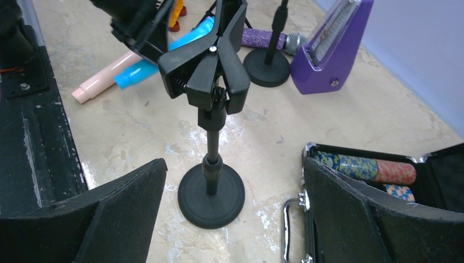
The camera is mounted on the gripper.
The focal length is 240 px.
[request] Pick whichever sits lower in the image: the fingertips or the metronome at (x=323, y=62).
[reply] the fingertips
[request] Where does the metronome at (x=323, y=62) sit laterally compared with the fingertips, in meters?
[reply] right 0.173
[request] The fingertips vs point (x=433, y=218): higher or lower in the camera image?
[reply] higher
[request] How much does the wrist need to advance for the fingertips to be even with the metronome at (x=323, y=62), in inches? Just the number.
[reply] 13.4
